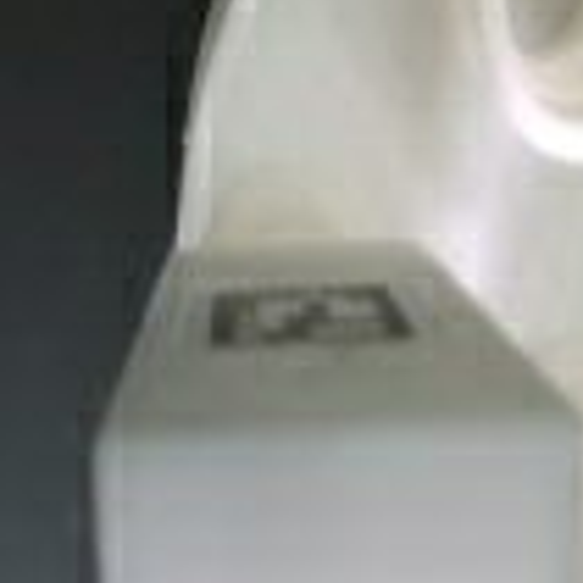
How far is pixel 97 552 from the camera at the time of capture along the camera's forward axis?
6.80 inches

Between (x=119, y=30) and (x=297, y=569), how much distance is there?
9.8 centimetres

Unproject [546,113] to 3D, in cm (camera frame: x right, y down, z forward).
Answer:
(4.4, -1.7, 15.4)

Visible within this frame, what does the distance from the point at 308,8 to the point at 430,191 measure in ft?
0.096

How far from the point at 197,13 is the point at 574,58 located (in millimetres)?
68

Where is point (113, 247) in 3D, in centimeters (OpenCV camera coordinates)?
(-3.3, -0.5, 16.2)

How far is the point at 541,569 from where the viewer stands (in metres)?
0.073

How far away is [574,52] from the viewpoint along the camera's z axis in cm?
15.8

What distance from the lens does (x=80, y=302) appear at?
16.3 cm

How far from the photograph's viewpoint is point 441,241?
0.527ft

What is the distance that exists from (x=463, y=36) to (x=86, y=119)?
6.8cm

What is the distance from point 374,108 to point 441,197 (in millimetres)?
16

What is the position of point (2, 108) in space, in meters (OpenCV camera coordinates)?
(-0.052, -0.019, 0.155)

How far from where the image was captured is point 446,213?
0.160m

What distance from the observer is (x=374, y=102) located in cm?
15.5

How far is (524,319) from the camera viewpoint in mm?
164

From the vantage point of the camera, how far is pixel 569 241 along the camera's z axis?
16.3 centimetres

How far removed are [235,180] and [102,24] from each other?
2.8 centimetres
